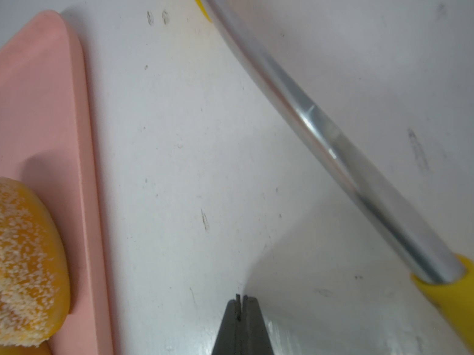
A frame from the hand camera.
wrist cam up-down from the tool axis to the pink tray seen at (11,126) (mm) = up by 52
the pink tray approach depth from the fingertips (mm) = 123
the pink tray L-R distance from jaws (mm) = left by 199
